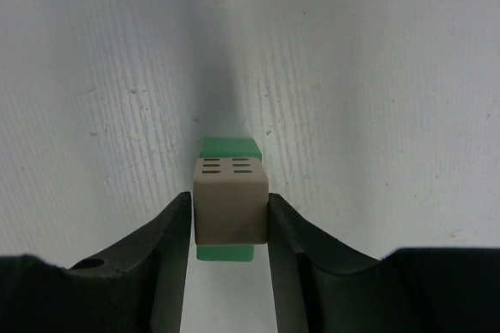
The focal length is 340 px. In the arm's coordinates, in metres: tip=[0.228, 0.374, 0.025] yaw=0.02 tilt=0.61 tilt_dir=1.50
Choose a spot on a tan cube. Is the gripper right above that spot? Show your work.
Tan cube: at (229, 185)
Where the gripper would land: (230, 190)
Gap right in the image ~ -0.001 m
Gap up in the image ~ 0.009 m
Image right, in the arm's axes = (cos(yaw), sin(yaw)) = (cos(0.02), sin(0.02)) = (1.000, 0.020)
Image up, in the arm's axes = (-sin(yaw), cos(yaw)) = (-0.020, 1.000)
Move = gap right * image right + gap up * image up = -0.001 * (1.000, 0.020) + 0.009 * (-0.020, 1.000) = (-0.001, 0.009) m
New position = tip + move = (0.228, 0.374) + (-0.001, 0.009) = (0.227, 0.383) m
Length of the move = sqrt((-0.001)**2 + 0.009**2) = 0.009 m
Lined up (within 0.02 m)? 0.009 < 0.02, so yes
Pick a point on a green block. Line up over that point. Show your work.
Green block: at (214, 147)
Where the gripper would land: (230, 190)
Gap right in the image ~ -0.007 m
Gap up in the image ~ 0.012 m
Image right, in the arm's axes = (cos(yaw), sin(yaw)) = (cos(0.02), sin(0.02)) = (1.000, 0.020)
Image up, in the arm's axes = (-sin(yaw), cos(yaw)) = (-0.020, 1.000)
Move = gap right * image right + gap up * image up = -0.007 * (1.000, 0.020) + 0.012 * (-0.020, 1.000) = (-0.007, 0.012) m
New position = tip + move = (0.228, 0.374) + (-0.007, 0.012) = (0.221, 0.386) m
Length of the move = sqrt((-0.007)**2 + 0.012**2) = 0.014 m
Lined up before moving (within 0.02 m)? 0.014 < 0.02, so yes
